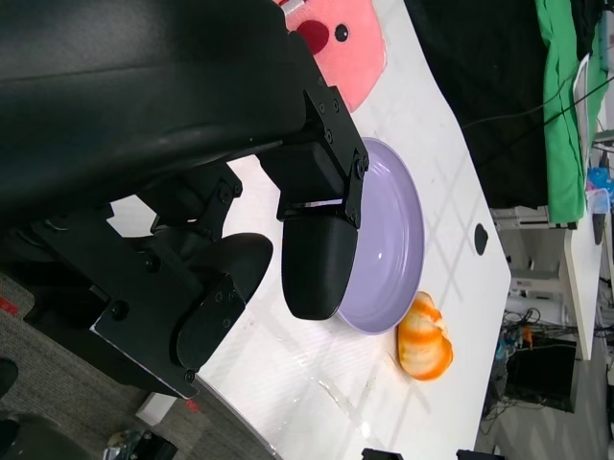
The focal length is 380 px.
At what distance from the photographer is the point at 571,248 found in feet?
3.546

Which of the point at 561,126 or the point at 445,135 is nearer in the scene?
the point at 445,135

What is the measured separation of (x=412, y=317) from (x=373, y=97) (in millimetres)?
266

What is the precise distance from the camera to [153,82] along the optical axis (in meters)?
0.062

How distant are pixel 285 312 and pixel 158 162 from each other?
27.8cm

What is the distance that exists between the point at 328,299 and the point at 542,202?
1.084m

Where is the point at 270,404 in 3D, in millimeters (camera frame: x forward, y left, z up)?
(314, 35, -145)

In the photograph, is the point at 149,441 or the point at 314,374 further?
the point at 149,441

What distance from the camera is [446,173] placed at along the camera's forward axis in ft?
1.963

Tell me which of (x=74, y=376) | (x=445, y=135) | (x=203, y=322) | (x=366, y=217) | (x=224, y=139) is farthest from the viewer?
(x=74, y=376)

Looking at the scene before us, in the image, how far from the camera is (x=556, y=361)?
251.8cm

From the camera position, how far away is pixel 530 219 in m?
1.058

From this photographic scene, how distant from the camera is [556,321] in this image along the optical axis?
2422 millimetres

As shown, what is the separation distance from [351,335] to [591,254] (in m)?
1.345

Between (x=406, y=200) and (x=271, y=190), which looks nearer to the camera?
(x=271, y=190)

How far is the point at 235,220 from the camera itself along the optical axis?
0.291 meters

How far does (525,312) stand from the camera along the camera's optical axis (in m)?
2.563

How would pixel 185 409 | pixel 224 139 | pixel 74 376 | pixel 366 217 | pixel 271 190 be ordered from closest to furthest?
1. pixel 224 139
2. pixel 271 190
3. pixel 366 217
4. pixel 74 376
5. pixel 185 409

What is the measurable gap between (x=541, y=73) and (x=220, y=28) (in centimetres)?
90.7

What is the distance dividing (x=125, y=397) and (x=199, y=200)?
973 mm

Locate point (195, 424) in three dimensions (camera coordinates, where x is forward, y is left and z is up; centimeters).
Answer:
(102.4, 31.8, -52.7)

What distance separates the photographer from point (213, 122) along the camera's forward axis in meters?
0.071

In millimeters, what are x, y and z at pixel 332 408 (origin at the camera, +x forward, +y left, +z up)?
(371, -20, -176)
